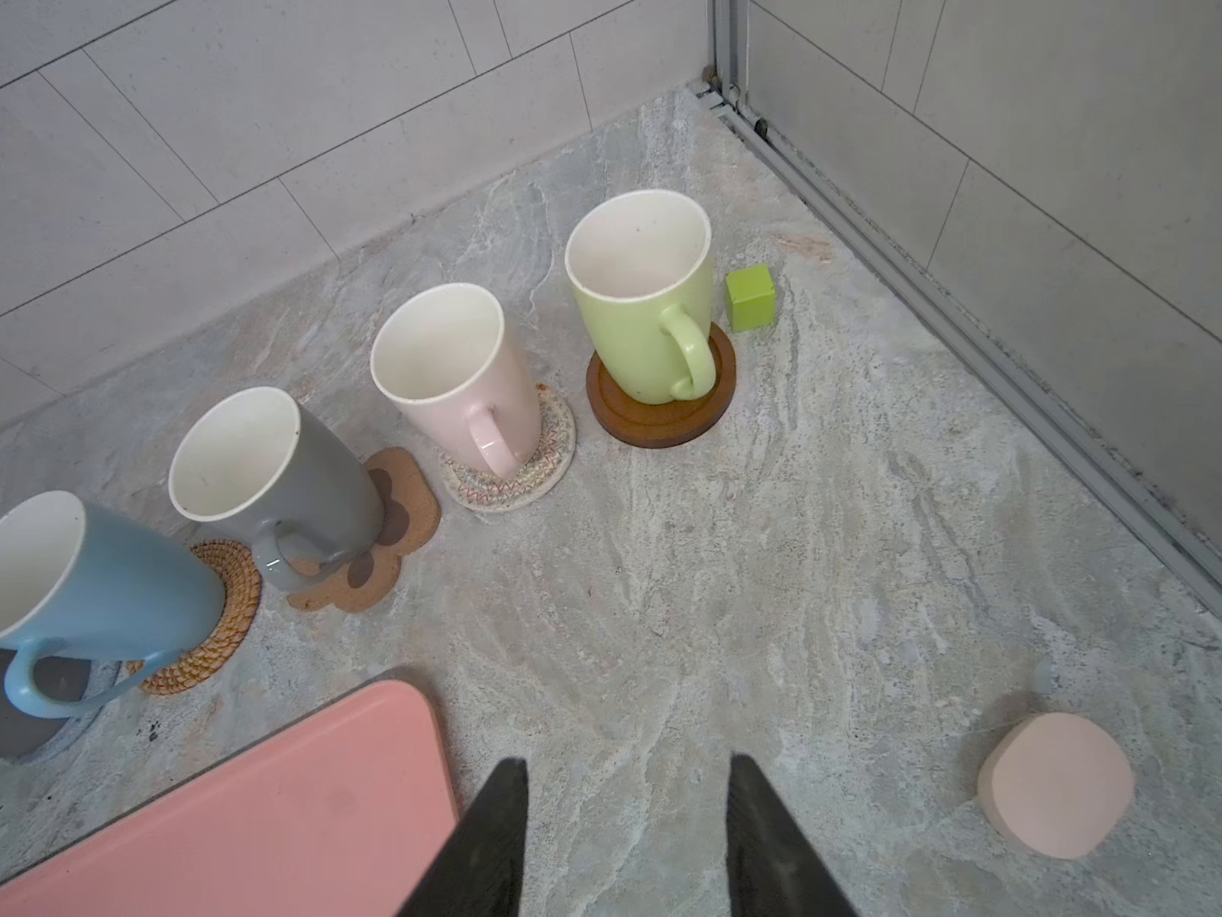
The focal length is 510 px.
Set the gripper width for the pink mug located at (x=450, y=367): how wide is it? approximately 7.3 centimetres
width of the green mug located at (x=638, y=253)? approximately 7.6 centimetres
